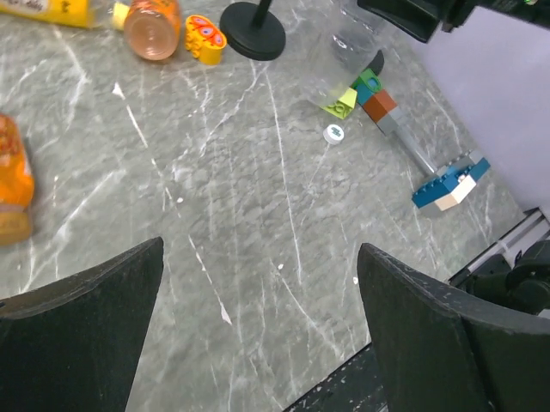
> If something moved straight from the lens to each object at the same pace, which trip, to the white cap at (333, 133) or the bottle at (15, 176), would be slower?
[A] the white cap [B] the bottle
[A] the white cap
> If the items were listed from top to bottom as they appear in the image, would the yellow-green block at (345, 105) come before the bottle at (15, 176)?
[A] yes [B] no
[A] yes
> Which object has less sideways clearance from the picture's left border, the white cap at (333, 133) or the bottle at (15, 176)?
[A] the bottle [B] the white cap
[A] the bottle
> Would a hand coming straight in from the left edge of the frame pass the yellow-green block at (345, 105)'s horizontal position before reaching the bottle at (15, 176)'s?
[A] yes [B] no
[B] no
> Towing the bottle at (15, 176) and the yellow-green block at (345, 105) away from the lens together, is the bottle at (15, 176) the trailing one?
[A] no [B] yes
[B] yes
